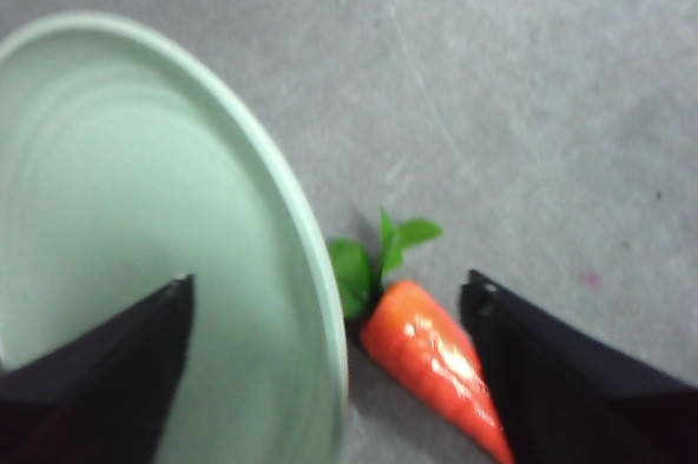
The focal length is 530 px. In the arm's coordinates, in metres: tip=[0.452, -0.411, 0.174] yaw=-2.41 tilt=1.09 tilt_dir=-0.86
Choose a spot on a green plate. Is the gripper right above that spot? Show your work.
Green plate: pixel (119, 242)
Spot straight below the gripper: (326, 340)
Offset right in the picture ≈ -0.075 m
Offset up in the picture ≈ 0.046 m
Picture right, in the arm's axes = (cos(yaw), sin(yaw)) = (cos(-2.41), sin(-2.41)) = (-0.744, -0.668)
Picture up, in the arm's axes = (-sin(yaw), cos(yaw)) = (0.668, -0.744)
Move = offset right * picture right + offset up * picture up = -0.075 * (-0.744, -0.668) + 0.046 * (0.668, -0.744) = (0.087, 0.016) m
New position = tip + move = (0.452, -0.411) + (0.087, 0.016) = (0.539, -0.395) m
Length of the move = sqrt(0.087^2 + 0.016^2) = 0.088 m
Lined up (within 0.02 m)? 0.088 >= 0.02, so no
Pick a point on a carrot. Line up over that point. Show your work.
Carrot: pixel (427, 352)
Spot straight below the gripper: (326, 340)
Offset right in the picture ≈ 0.048 m
Offset up in the picture ≈ 0.037 m (measured in the arm's xy plane; from this camera angle, the point appears below the landing spot)
Picture right, in the arm's axes = (cos(yaw), sin(yaw)) = (cos(-2.41), sin(-2.41)) = (-0.744, -0.668)
Picture up, in the arm's axes = (-sin(yaw), cos(yaw)) = (0.668, -0.744)
Move = offset right * picture right + offset up * picture up = 0.048 * (-0.744, -0.668) + 0.037 * (0.668, -0.744) = (-0.011, -0.060) m
New position = tip + move = (0.452, -0.411) + (-0.011, -0.060) = (0.441, -0.471) m
Length of the move = sqrt((-0.011)^2 + (-0.060)^2) = 0.061 m
Lined up already (within 0.02 m)? 0.061 >= 0.02, so no
